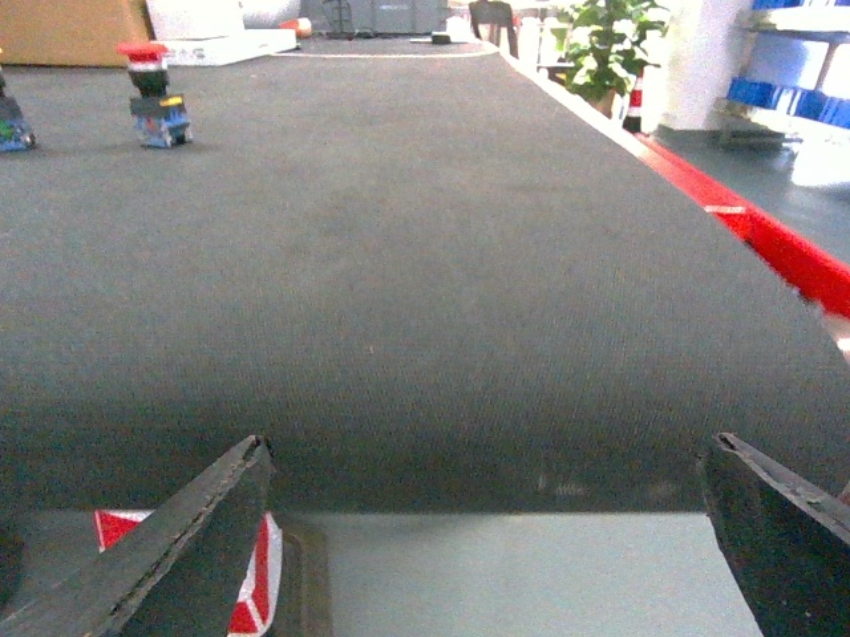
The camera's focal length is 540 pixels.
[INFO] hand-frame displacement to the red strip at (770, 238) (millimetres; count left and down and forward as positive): -191, 43, 232
